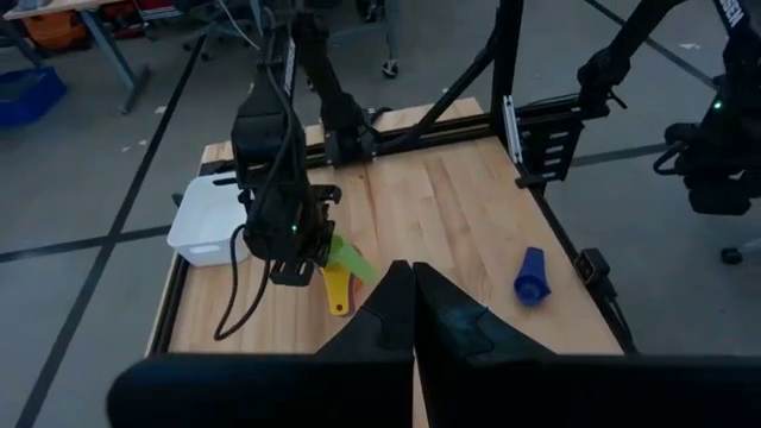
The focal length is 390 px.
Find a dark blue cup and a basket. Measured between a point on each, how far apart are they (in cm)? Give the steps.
Dark blue cup: pixel (532, 276), depth ~ 65.0 cm
Basket: pixel (211, 226), depth ~ 74.3 cm
Difference across the image ~ 59.1 cm
Depth difference = 74.3 - 65.0 = 9.3 cm
Total distance = sqrt(difference across the image**2 + depth difference**2) = sqrt(59.1**2 + 9.3**2) = 59.8 cm
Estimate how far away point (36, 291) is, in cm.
191.5
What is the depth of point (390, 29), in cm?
276.9
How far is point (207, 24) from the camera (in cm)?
388.3
